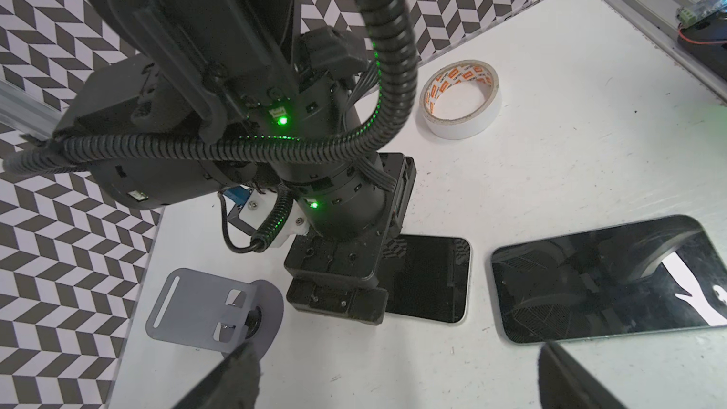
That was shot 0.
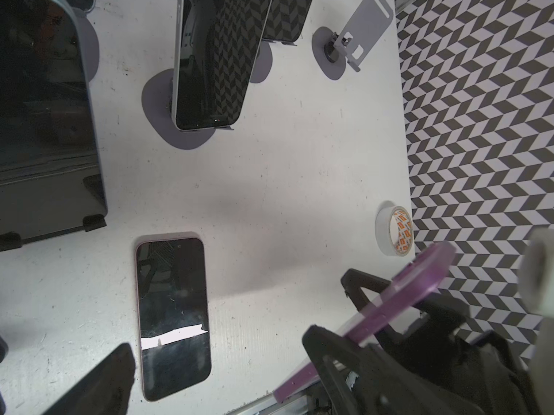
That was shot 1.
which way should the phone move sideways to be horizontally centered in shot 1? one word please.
right
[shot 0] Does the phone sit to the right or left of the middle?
right
